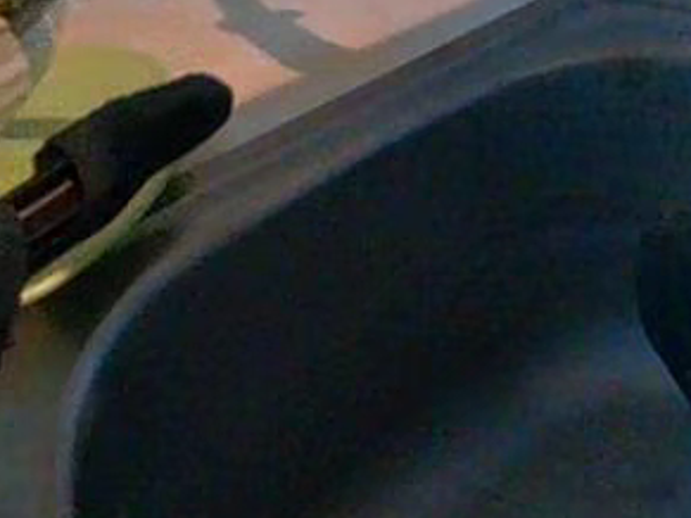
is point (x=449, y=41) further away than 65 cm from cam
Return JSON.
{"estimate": false}

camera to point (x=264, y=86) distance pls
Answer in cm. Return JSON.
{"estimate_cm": 39}

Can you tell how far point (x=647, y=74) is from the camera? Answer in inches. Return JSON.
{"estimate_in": 16}

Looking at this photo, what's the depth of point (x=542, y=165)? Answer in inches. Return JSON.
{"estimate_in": 16}

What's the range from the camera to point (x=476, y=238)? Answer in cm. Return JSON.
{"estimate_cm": 39}

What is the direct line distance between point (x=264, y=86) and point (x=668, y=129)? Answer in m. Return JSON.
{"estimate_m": 0.17}

